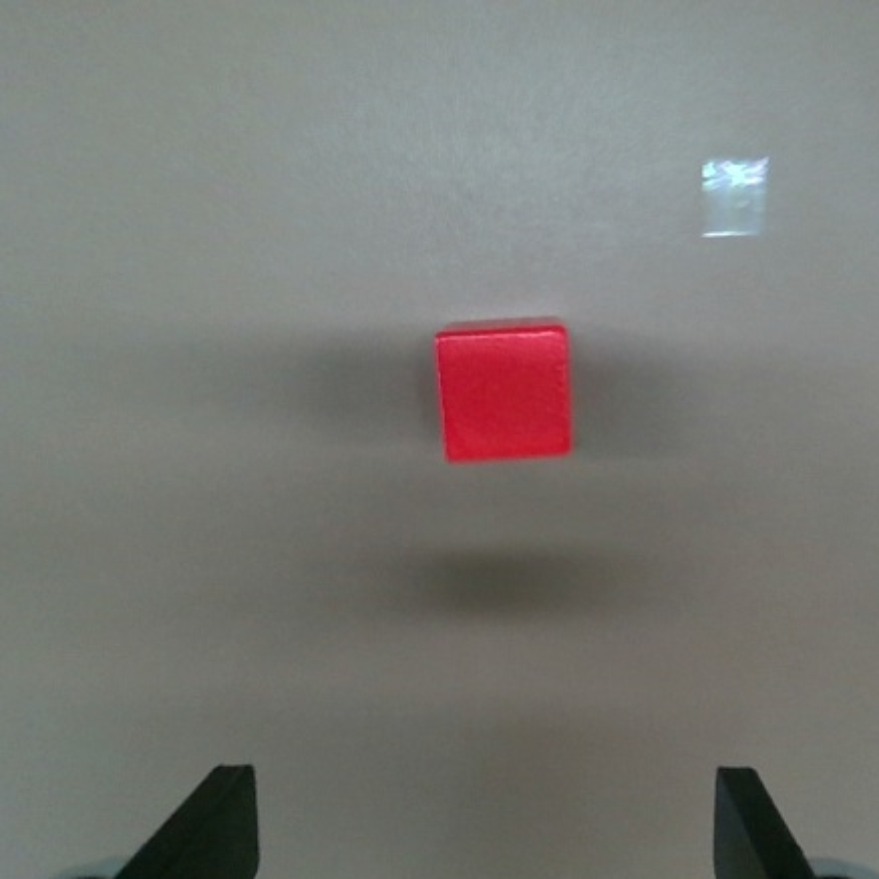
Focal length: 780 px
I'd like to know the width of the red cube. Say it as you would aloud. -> five centimetres
